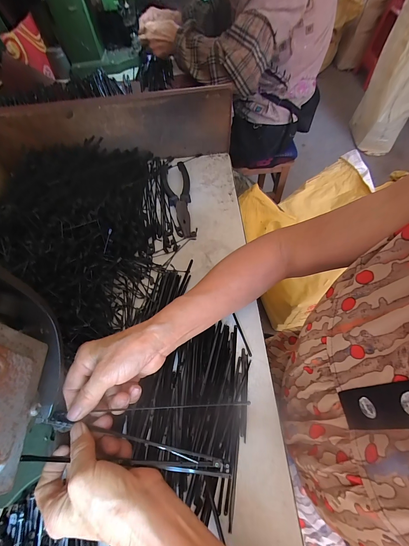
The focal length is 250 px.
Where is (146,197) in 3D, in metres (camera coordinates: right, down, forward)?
(-0.113, -0.142, 0.490)

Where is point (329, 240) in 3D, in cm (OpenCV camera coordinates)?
(12.9, -3.2, 26.0)

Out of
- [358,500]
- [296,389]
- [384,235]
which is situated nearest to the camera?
[358,500]

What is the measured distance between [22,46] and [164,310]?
0.850 m

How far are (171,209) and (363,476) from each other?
17.10 inches

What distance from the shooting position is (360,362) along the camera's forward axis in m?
0.206

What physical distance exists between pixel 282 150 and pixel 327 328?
87.7cm

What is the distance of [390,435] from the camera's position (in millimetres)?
169

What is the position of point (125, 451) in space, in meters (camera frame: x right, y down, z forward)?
(-0.073, 0.165, 0.214)

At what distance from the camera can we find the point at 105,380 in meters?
0.218

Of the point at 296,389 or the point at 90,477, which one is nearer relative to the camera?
the point at 90,477

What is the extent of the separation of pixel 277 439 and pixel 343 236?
228 mm

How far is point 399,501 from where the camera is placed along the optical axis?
0.152 m

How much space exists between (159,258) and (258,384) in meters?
0.240

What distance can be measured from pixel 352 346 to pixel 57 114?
1.953ft

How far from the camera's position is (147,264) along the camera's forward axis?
39.9 cm

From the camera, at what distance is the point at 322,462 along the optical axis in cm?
21.3

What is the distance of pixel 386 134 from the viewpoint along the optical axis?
1.674 meters

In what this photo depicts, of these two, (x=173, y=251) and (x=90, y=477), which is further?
(x=173, y=251)

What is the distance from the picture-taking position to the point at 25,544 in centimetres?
20.9

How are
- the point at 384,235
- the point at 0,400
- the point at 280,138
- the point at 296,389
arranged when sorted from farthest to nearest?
the point at 280,138, the point at 296,389, the point at 384,235, the point at 0,400

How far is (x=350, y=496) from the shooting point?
0.177m

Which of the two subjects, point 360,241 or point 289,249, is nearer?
point 360,241
